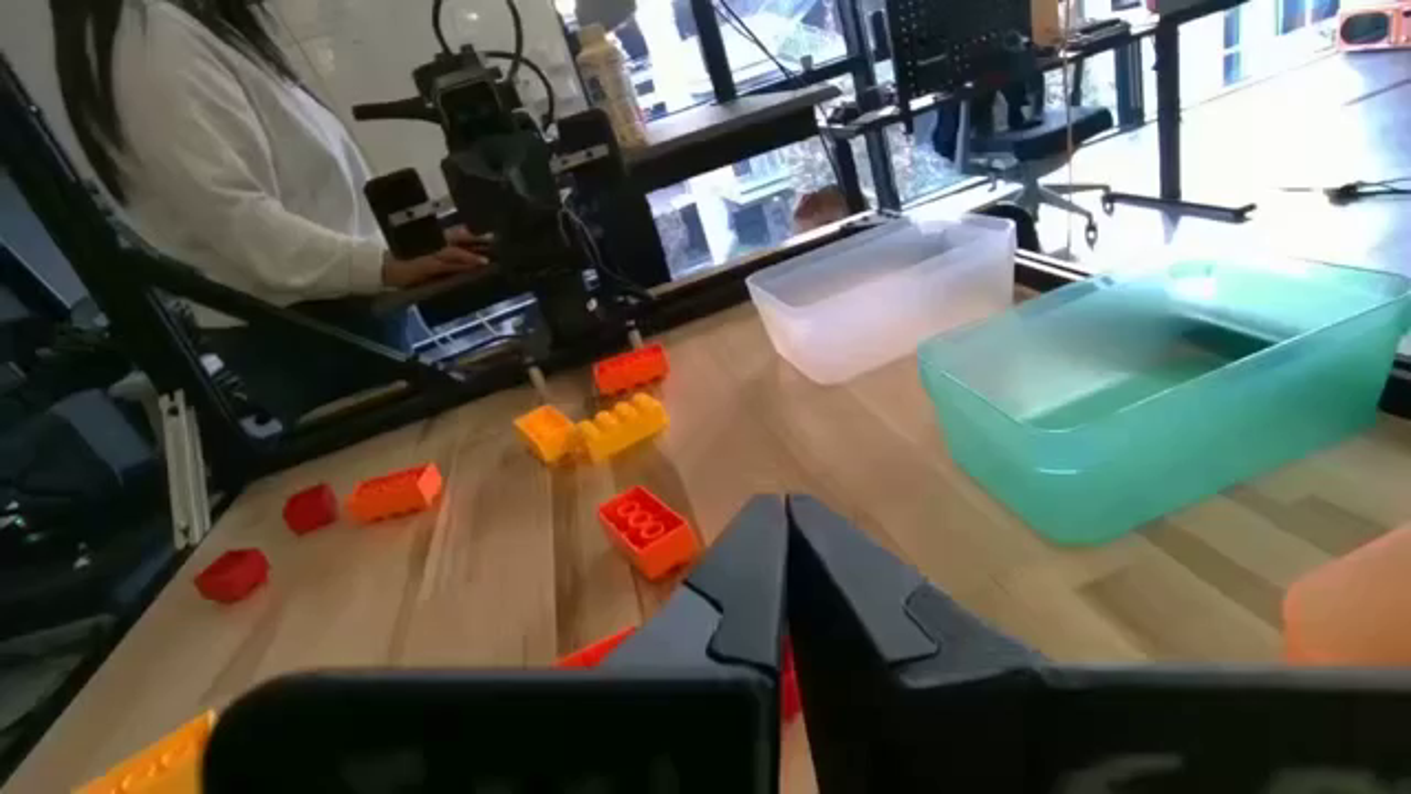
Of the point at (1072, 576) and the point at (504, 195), the point at (504, 195) is higher.
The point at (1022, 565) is 0 inches above the work surface.
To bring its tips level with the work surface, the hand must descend 7 inches.
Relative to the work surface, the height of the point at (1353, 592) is 3 inches.
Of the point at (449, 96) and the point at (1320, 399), the point at (1320, 399) is lower.
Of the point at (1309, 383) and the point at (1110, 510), the point at (1309, 383) is higher.
